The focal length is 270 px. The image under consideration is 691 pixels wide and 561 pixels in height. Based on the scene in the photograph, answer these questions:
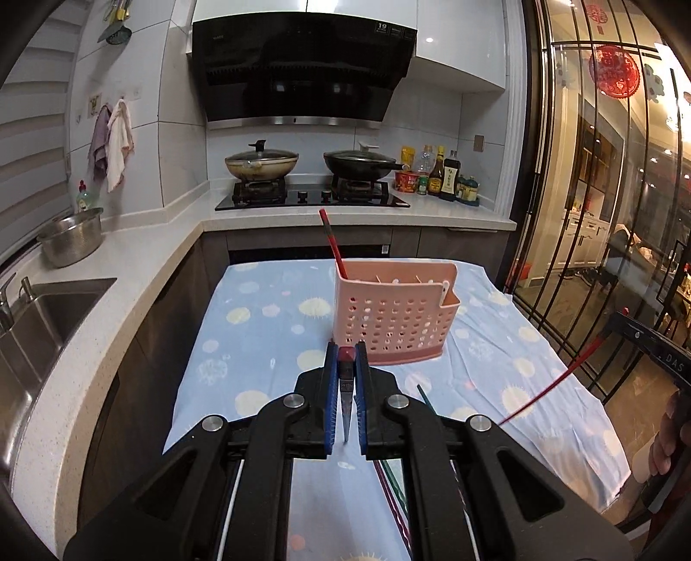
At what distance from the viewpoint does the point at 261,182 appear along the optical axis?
1061mm

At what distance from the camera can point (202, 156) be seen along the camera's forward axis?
42.63 inches

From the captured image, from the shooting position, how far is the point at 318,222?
87.2cm

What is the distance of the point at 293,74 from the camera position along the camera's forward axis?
87.5cm

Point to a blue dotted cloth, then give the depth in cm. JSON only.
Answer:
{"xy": [258, 345], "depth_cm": 40.6}

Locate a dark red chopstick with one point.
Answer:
(345, 388)

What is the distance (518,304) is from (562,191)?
4.973 ft

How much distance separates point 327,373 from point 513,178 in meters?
1.330

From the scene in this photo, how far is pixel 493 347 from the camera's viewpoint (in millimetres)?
435

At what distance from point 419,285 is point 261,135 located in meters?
1.238

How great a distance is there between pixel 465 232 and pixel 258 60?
1.113m

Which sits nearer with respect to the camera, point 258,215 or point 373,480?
point 373,480

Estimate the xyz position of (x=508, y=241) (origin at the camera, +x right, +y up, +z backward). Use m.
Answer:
(0.795, 0.189, -1.119)

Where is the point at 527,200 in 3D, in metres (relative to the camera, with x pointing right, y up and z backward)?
(0.879, 0.389, -1.035)

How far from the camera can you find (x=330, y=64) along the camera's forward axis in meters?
0.808

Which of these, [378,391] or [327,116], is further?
[327,116]

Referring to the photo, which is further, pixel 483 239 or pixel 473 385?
pixel 483 239

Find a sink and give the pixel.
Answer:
(39, 319)

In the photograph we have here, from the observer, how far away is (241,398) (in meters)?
0.312

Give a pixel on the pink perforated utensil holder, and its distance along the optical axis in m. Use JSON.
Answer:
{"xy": [393, 314], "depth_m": 0.348}

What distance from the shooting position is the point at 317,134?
1229 mm
